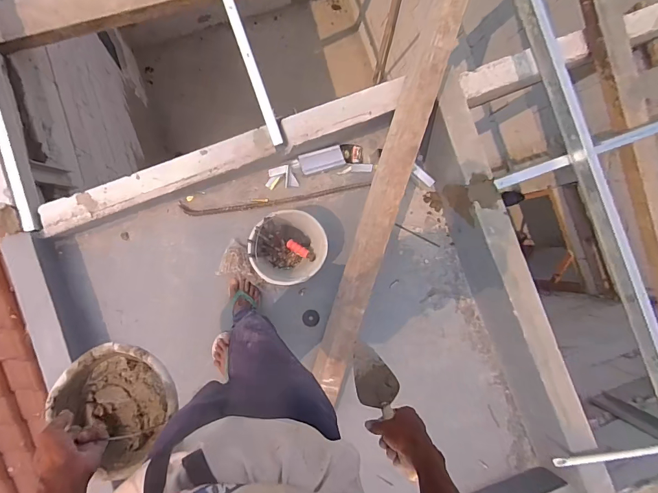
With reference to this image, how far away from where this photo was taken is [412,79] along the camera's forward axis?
114.4 cm

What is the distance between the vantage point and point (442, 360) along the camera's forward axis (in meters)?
1.434

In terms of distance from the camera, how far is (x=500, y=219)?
4.202ft

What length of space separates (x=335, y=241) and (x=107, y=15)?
1.149 m

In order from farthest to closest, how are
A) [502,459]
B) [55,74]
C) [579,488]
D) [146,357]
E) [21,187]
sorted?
1. [55,74]
2. [502,459]
3. [579,488]
4. [21,187]
5. [146,357]

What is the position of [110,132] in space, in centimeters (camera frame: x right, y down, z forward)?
(-133.0, -69.2, 215.1)

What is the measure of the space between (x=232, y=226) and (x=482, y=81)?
1.220 meters

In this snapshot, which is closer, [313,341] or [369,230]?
[369,230]

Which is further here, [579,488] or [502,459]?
[502,459]

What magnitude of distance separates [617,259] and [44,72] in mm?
2253

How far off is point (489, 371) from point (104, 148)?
2.128 meters

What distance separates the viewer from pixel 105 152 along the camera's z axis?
1931 mm

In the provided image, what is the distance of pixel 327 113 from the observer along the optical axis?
3.928ft

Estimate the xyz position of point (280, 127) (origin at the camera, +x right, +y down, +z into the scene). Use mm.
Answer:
(-160, -385, 1207)

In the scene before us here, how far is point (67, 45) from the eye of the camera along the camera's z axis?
5.830 ft

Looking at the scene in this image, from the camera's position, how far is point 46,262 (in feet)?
3.563

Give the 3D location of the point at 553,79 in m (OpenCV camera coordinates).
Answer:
(0.738, -0.558, 1.341)

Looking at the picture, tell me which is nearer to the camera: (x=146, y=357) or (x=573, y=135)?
(x=146, y=357)

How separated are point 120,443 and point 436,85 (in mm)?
1222

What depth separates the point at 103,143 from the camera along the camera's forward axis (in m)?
1.945

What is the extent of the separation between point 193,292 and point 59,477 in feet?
2.697

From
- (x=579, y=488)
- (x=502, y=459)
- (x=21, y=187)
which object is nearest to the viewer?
(x=21, y=187)

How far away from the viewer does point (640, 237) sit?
1.752m
